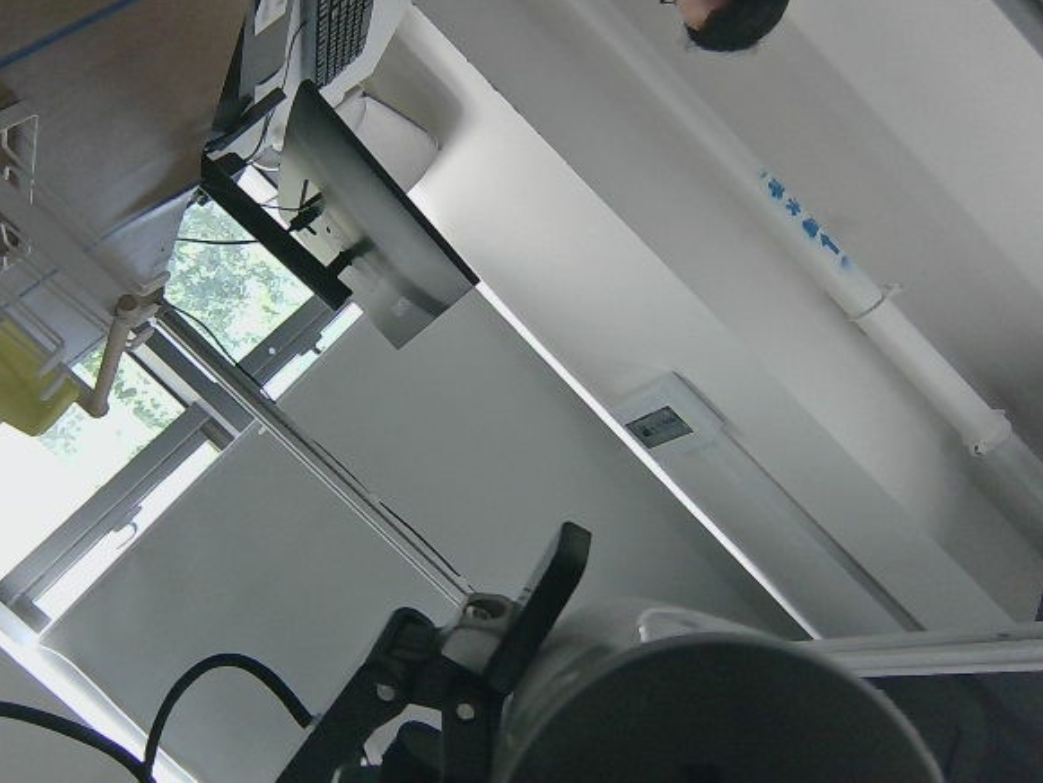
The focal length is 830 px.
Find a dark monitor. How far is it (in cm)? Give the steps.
Location: (365, 230)
Edge pixels: (284, 137), (437, 316)
Size in the image = sqrt((437 - 284)^2 + (316 - 137)^2) = 235 px
True size: about 31.7 cm
Depth = focal length * true size / size in the image = 830 * 31.7 / 235 = 112.0 cm
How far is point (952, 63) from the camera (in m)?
2.286
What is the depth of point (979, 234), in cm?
255.1
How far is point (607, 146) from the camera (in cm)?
238.5
